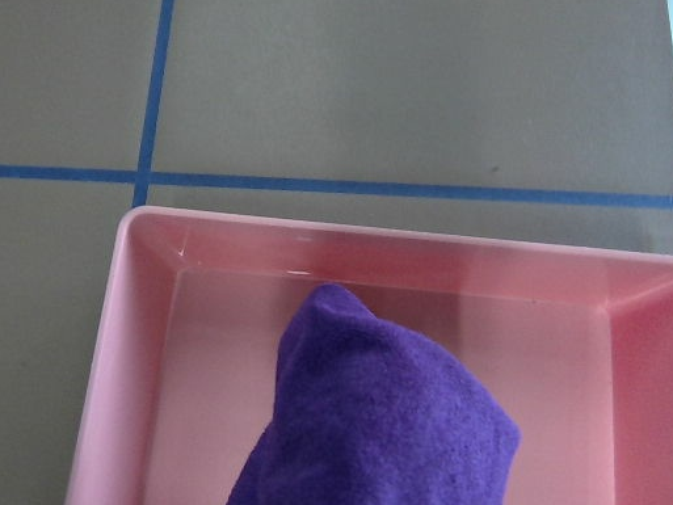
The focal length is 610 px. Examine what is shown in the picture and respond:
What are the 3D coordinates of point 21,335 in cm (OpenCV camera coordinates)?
(-21.7, 5.7, 41.2)

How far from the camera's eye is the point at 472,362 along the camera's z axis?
1.359 feet

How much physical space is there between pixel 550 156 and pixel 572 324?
0.125 meters

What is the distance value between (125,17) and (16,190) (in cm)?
16.2

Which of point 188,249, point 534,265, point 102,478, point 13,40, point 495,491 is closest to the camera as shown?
point 495,491

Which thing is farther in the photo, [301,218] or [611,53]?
[611,53]

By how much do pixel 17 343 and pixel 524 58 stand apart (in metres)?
0.428

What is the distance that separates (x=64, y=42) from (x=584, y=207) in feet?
1.365

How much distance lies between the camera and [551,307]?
42.5 cm

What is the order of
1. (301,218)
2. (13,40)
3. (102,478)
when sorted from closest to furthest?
(102,478) → (301,218) → (13,40)

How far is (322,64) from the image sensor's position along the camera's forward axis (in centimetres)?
46.9

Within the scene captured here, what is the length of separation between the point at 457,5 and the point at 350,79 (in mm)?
108

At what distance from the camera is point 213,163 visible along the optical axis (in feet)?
1.465

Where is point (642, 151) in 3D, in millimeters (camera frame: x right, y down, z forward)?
(227, -75, 459)

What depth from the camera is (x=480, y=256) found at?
1.147 feet

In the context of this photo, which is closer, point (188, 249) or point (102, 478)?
point (102, 478)

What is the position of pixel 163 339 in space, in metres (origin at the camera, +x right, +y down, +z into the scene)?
(-0.117, 0.059, 0.408)

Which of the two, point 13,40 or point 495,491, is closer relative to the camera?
point 495,491

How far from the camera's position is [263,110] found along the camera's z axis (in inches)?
18.03

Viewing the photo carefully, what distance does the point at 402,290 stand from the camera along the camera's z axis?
424 mm

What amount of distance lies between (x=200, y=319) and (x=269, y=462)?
0.192 metres

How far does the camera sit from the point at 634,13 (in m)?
0.488

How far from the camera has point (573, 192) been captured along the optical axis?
449 millimetres
